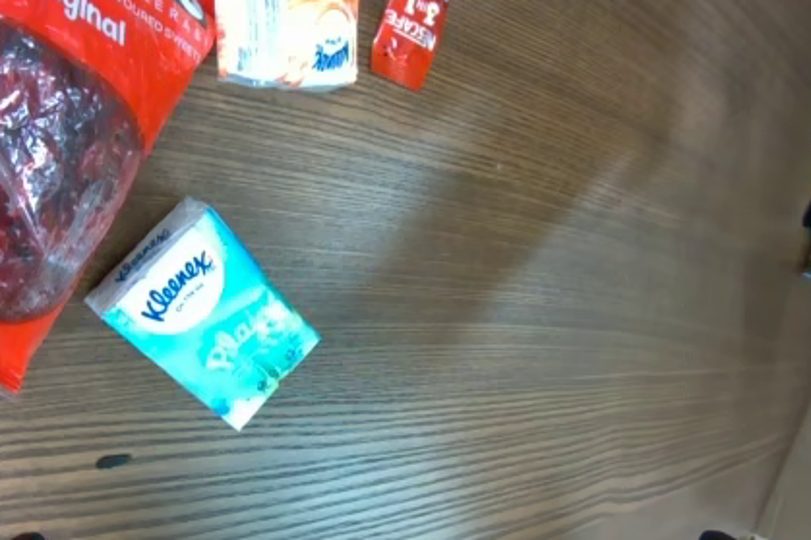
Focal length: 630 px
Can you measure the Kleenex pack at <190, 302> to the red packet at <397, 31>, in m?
Roughly 0.142 m

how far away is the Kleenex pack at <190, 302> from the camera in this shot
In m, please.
Roughly 0.211 m

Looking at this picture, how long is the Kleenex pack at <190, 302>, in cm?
Roughly 7.1 cm

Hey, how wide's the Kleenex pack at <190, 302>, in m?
Roughly 0.048 m

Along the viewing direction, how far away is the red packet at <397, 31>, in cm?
Roughly 25.6 cm

